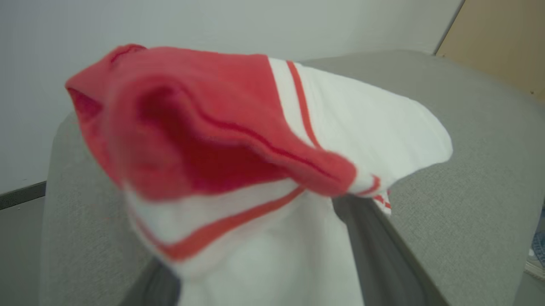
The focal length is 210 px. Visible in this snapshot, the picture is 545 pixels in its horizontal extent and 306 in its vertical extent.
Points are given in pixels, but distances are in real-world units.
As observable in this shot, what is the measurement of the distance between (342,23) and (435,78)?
382 millimetres

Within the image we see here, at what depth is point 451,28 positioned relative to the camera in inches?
37.14

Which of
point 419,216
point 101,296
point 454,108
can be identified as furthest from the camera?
point 454,108

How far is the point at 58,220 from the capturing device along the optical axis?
0.19 metres

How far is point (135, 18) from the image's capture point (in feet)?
1.43

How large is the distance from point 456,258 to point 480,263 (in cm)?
2.5

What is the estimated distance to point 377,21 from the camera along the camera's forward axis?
77.7 centimetres

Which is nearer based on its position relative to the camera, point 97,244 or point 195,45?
point 97,244

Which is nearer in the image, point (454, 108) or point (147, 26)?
point (454, 108)

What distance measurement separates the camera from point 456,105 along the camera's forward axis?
0.39 m

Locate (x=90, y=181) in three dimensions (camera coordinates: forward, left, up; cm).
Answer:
(21.0, 18.4, -3.0)

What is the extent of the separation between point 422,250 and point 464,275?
38 millimetres

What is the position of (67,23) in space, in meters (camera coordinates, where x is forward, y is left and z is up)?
(0.381, 0.392, 0.248)

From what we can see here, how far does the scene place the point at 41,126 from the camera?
464mm

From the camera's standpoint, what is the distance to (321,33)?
70.3 cm

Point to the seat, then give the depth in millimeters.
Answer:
(468, 191), 237 millimeters

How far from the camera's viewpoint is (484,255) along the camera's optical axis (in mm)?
186

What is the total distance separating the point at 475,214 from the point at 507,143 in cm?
19.9
